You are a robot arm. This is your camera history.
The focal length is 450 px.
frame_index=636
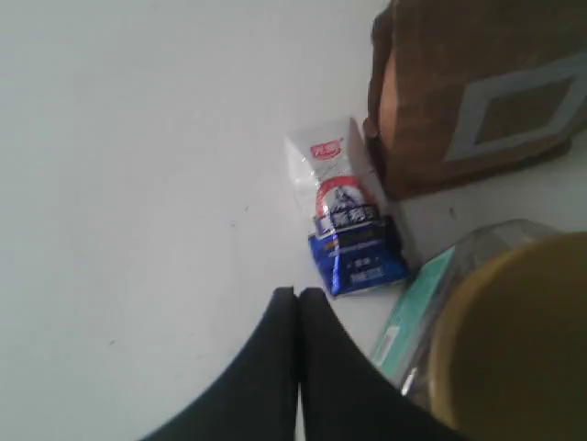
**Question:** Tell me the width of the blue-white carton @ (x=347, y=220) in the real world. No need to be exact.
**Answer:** ~5 cm

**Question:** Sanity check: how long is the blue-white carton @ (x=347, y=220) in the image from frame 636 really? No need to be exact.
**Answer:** ~10 cm

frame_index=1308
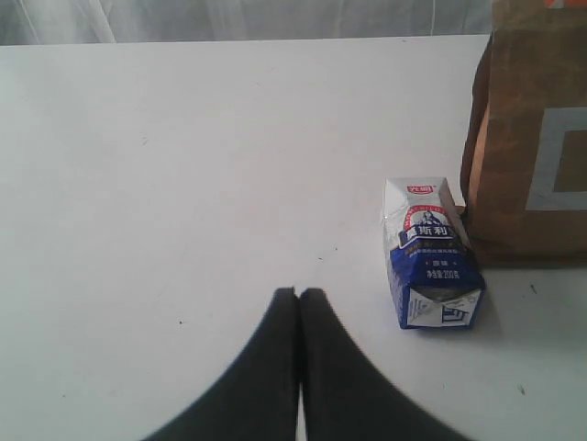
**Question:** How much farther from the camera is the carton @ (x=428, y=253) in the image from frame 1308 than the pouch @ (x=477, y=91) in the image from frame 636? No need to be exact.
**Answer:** 6 cm

